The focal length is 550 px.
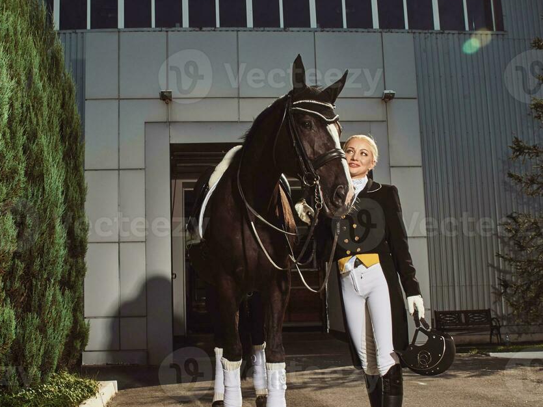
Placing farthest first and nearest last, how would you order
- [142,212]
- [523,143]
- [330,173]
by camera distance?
1. [523,143]
2. [142,212]
3. [330,173]

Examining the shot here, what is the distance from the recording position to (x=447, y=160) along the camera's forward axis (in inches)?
559

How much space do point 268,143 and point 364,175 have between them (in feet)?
2.78

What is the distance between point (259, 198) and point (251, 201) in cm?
7

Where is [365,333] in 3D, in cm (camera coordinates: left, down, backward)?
(-65, 91, -385)

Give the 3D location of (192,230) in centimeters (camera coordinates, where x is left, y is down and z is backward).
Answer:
(85, 29, -586)

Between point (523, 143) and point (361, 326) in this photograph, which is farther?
point (523, 143)

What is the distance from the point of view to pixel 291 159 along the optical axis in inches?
166

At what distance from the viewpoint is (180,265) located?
17074mm

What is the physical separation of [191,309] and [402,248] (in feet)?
53.5

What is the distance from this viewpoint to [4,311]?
4.29 metres

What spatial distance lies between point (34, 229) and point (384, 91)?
954 centimetres

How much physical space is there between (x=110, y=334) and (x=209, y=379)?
3710 mm

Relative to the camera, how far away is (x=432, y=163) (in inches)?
557

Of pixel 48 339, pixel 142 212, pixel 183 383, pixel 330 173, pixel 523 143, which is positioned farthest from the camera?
pixel 523 143

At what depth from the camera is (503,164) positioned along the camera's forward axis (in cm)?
1447

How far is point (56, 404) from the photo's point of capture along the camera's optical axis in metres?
4.89

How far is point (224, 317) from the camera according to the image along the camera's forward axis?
4.77 meters

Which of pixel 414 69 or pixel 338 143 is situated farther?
pixel 414 69

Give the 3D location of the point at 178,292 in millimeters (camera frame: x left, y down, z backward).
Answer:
(2915, 2795, -16912)

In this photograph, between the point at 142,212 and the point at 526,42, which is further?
the point at 526,42

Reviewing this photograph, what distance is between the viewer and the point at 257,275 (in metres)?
4.75

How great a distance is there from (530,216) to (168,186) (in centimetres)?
895
